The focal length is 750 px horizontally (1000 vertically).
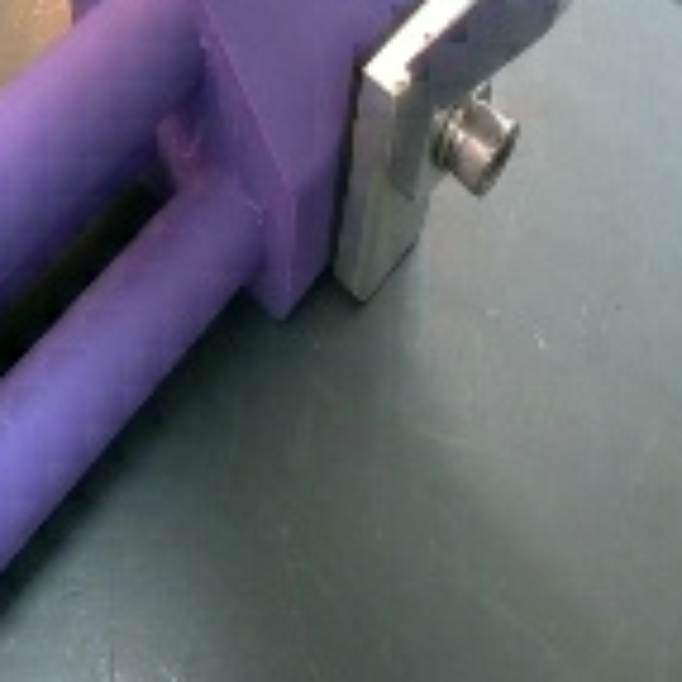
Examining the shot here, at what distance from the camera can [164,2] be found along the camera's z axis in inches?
3.88

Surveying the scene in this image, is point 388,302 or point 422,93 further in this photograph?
point 388,302

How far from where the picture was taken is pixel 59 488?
4.00 inches

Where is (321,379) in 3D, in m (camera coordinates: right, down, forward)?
(-0.004, 0.005, 0.130)

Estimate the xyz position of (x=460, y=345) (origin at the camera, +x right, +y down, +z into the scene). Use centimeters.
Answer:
(2.1, 0.0, 13.7)

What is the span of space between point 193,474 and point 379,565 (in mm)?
31

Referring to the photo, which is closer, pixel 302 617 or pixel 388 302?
pixel 302 617

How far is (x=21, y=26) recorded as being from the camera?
155mm

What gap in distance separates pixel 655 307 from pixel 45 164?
0.111 m

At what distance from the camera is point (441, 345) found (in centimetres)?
13.7

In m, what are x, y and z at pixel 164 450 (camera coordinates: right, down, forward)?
(-0.029, 0.014, 0.120)

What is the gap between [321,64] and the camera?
0.369 feet

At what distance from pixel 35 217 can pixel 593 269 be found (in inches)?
4.10

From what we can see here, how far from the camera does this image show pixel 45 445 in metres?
0.098

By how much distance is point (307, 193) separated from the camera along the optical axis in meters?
0.115

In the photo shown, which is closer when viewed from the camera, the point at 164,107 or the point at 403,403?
the point at 164,107

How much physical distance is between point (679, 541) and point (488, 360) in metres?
0.035

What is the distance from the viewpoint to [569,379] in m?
0.138

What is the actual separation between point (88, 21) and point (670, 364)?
0.109 m

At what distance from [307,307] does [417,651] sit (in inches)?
1.86

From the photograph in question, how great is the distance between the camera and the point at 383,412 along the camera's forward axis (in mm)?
129
